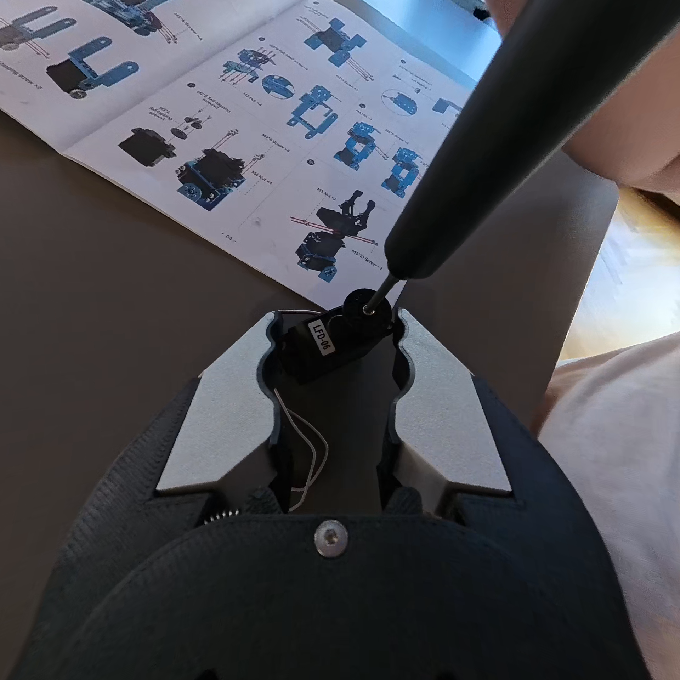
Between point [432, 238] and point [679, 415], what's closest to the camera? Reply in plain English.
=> Comparing how far point [432, 238] and point [679, 415] are from the camera, the nearer is point [432, 238].
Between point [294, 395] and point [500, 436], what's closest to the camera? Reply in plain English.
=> Comparing how far point [294, 395] and point [500, 436] are from the camera, the nearer is point [500, 436].
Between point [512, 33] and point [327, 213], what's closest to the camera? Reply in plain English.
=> Comparing how far point [512, 33] and point [327, 213] are from the camera, the nearer is point [512, 33].
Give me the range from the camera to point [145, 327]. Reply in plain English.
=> Point [145, 327] appears at a camera distance of 14.2 centimetres.
